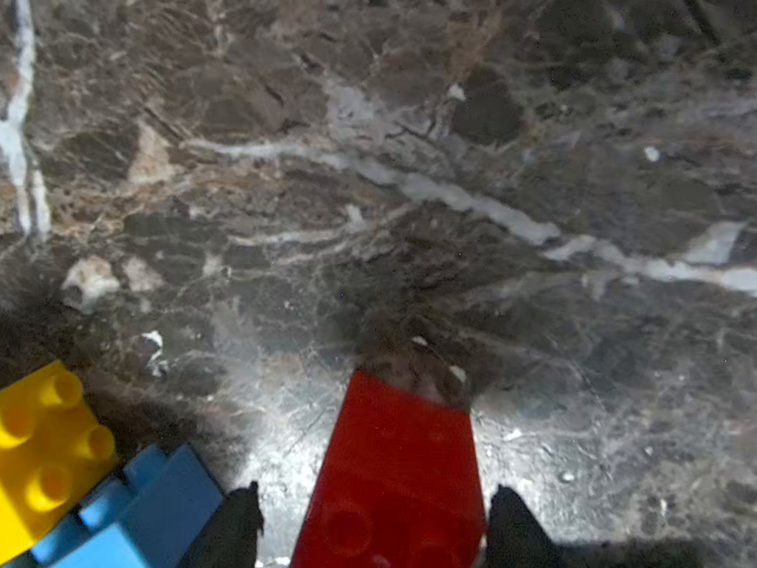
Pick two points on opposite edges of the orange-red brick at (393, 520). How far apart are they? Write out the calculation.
True size ≈ 3.2 cm
Edge pixels: (312, 493), (480, 549)
Apparent size = √((480 - 312)² + (549 - 493)²) = 177 px
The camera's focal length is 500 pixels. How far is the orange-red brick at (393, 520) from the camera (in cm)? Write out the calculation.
Distance = focal length · true size / apparent size = 500 · 3.2 / 177 = 9.0 cm
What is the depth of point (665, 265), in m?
0.12
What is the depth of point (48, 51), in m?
0.13
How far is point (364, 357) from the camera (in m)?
0.13
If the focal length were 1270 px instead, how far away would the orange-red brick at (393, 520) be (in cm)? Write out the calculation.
Distance = focal length · true size / apparent size = 1270 · 3.2 / 177 = 23.0 cm
